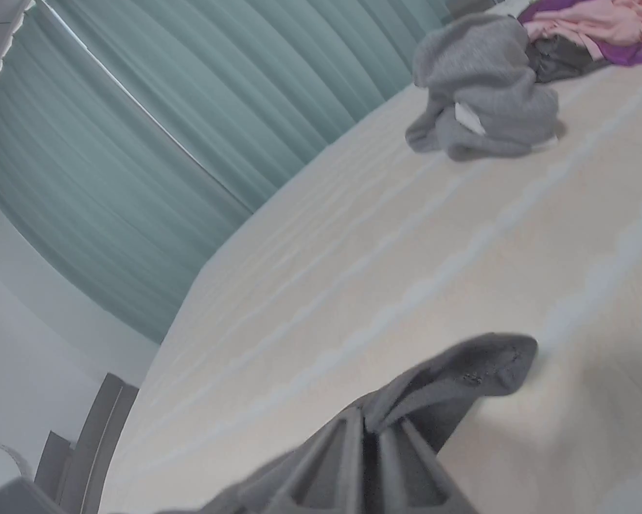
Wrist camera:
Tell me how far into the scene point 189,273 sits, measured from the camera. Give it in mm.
The range from the camera to point 189,273 is 1772 millimetres.
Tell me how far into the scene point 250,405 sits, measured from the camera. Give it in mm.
The range from the camera to point 250,405 is 207 millimetres.
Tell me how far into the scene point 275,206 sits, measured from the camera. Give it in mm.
The range from the camera to point 275,206 is 863 millimetres.
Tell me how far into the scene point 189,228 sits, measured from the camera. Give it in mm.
The range from the camera to point 189,228 is 1591 millimetres.
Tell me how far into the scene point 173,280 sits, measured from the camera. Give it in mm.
The range from the camera to point 173,280 is 1802 millimetres.
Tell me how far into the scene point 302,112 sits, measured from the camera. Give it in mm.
The range from the camera to point 302,112 is 1263 millimetres.
